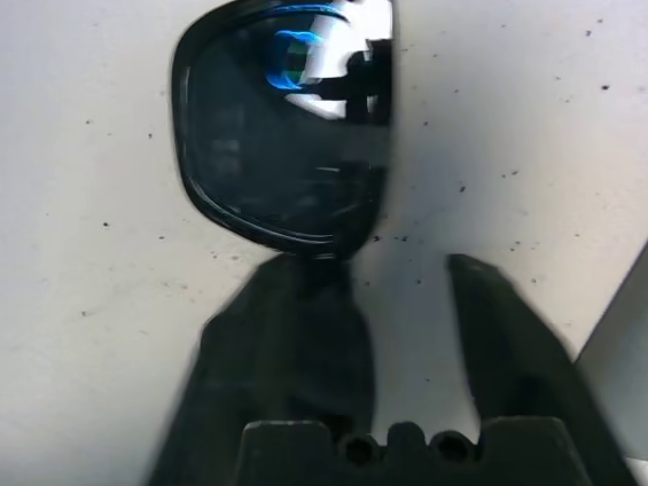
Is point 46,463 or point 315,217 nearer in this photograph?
point 315,217

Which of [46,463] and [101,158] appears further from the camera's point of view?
[46,463]

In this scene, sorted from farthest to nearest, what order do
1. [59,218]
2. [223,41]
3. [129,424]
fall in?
[129,424] > [59,218] > [223,41]

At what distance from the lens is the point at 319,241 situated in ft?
0.41

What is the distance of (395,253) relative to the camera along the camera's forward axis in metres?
0.13

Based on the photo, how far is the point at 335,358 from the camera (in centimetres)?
13.2

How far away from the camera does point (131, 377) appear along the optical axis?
0.493 ft

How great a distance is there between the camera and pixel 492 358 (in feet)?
0.30

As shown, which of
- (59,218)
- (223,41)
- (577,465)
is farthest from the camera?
(59,218)

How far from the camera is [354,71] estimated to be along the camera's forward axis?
0.11 metres

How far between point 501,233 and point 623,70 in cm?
5.2

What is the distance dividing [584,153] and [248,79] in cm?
9.3

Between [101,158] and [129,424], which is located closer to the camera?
[101,158]

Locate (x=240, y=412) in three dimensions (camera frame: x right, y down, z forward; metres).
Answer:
(-0.014, 0.028, 0.074)

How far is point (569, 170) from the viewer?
0.404ft

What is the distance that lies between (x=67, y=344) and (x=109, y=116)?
0.251ft

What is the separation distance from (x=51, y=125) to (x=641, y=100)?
0.509 ft

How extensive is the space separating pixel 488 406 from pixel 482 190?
0.197 feet

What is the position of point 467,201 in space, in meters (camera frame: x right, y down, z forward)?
(0.041, -0.012, 0.127)

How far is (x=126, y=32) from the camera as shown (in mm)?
106

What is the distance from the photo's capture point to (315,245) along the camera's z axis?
125 millimetres

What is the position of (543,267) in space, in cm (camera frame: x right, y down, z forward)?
(6.8, 0.8, 13.6)

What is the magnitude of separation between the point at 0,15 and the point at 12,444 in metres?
0.14
